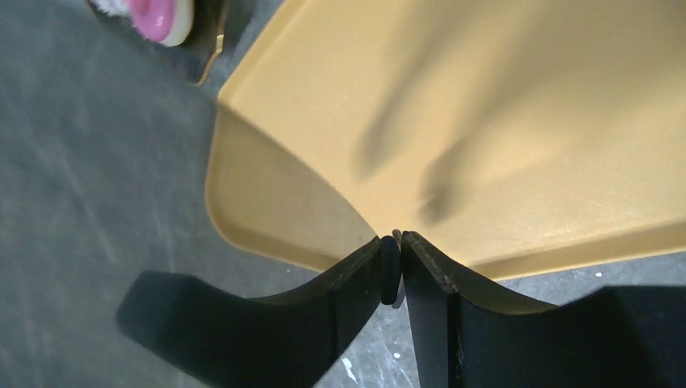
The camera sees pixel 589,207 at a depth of 0.175m.
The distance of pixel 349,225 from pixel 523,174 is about 0.142m.
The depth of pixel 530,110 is 0.175m.
